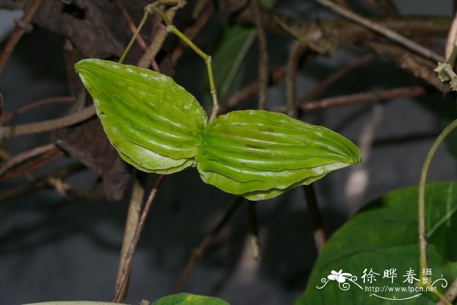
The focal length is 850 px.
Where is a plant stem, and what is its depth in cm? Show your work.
Position in the image: (130, 226)
Edges: (119, 300), (141, 171)
Span in pixels = √((141 - 119)² + (300 - 171)²) = 131 px
True span ≈ 4.9 cm
Distance from the camera = focal length · true span / span in pixels = 850 · 4.9 / 131 = 31.8 cm
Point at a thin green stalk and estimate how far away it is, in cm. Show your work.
Position in the image: (207, 66)
Edges: (172, 25), (217, 115)
Span in pixels = √((217 - 172)² + (115 - 25)²) = 101 px
True span ≈ 3.2 cm
Distance from the camera = focal length · true span / span in pixels = 850 · 3.2 / 101 = 26.9 cm
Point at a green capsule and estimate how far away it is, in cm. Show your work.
Position in the image: (268, 153)
Edges: (195, 154), (358, 152)
Span in pixels = √((358 - 195)² + (154 - 152)²) = 163 px
True span ≈ 4.9 cm
Distance from the camera = focal length · true span / span in pixels = 850 · 4.9 / 163 = 25.6 cm
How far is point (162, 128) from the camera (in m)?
0.257
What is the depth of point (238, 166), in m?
0.255
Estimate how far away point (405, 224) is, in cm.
33.9
